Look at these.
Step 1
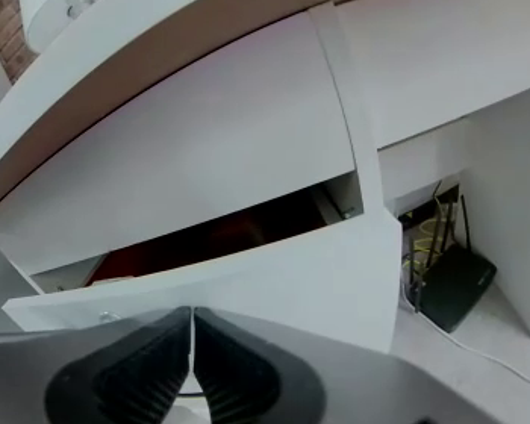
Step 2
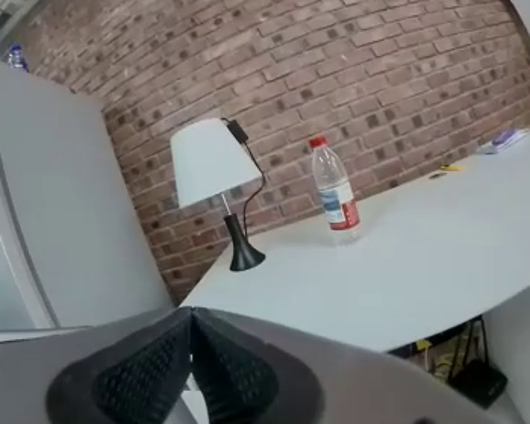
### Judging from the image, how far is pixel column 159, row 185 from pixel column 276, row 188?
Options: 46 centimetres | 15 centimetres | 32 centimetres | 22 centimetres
46 centimetres

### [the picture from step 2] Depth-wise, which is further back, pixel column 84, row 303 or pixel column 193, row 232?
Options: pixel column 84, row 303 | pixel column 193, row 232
pixel column 193, row 232

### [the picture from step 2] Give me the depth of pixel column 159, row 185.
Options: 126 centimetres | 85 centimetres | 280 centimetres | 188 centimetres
85 centimetres

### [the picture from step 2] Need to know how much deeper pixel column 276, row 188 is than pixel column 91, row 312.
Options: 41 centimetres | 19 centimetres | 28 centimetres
41 centimetres

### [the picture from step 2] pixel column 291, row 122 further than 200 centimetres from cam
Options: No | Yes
No

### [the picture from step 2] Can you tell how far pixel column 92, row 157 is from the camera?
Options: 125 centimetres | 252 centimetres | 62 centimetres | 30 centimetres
62 centimetres

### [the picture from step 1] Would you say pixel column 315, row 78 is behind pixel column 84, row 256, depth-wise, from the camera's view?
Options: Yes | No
No

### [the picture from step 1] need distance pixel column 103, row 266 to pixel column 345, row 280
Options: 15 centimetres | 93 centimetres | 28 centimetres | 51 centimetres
28 centimetres

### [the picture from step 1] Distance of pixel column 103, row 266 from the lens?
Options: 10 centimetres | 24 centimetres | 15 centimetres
24 centimetres

